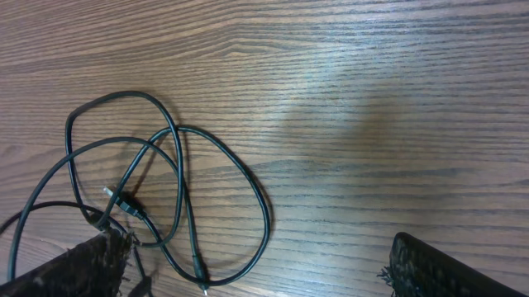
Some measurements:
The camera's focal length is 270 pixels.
How far should I advance the hand so its fingertips are level with the small plug at (127, 203) (millimetres)?
Answer:
141 mm
Sideways move to line up with the small plug at (127, 203), please. Report lengths in millimetres.
Answer:
left 132 mm
